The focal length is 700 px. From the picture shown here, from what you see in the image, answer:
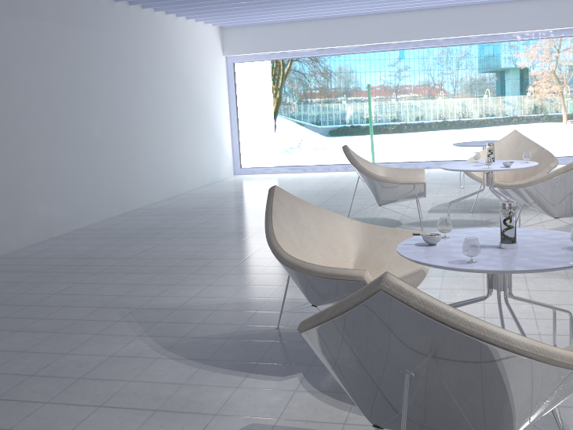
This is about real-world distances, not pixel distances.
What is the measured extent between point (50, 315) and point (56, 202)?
3.00 m

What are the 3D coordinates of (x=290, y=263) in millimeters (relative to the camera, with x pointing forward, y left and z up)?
(3032, -15, -210)

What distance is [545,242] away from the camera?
9.44ft

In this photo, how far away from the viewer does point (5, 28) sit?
20.3 feet

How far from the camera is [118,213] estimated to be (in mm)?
8078

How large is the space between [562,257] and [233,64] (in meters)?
9.60

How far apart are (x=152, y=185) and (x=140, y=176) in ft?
1.11

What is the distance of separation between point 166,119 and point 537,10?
18.4ft

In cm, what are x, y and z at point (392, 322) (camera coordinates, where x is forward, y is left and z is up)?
(167, -25, -26)

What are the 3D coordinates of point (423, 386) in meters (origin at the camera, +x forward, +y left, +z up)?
(1.79, -0.35, -0.44)

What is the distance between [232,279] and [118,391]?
185 centimetres

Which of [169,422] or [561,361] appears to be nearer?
[561,361]

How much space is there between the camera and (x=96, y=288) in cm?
472

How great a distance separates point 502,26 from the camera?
10284mm

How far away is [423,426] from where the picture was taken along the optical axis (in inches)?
75.4

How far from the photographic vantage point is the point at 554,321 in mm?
3108

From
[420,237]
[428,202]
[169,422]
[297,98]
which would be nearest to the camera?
[169,422]

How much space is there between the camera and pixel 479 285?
14.0 ft

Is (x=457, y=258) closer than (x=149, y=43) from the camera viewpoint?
Yes

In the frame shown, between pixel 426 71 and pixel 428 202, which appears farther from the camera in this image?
pixel 426 71

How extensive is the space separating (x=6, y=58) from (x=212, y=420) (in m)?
4.72

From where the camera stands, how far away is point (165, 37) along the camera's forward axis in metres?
9.35

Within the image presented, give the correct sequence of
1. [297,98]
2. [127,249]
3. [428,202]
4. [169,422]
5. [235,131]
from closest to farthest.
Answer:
1. [169,422]
2. [127,249]
3. [428,202]
4. [235,131]
5. [297,98]
